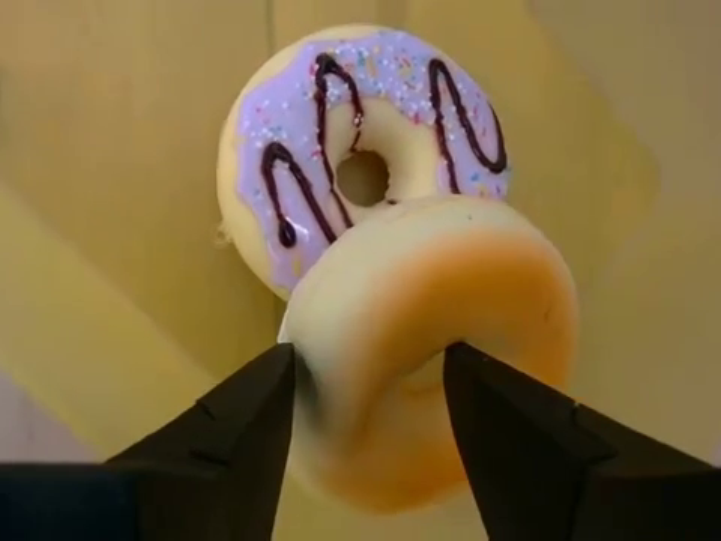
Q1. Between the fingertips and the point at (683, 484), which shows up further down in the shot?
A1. The point at (683, 484)

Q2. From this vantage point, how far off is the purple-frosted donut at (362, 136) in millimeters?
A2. 129 mm

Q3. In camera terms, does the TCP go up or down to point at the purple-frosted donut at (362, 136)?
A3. Up

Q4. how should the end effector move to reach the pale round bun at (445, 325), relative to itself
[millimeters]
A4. 15 mm right; 10 mm up; 3 mm back

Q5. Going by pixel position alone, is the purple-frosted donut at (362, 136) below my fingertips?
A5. No

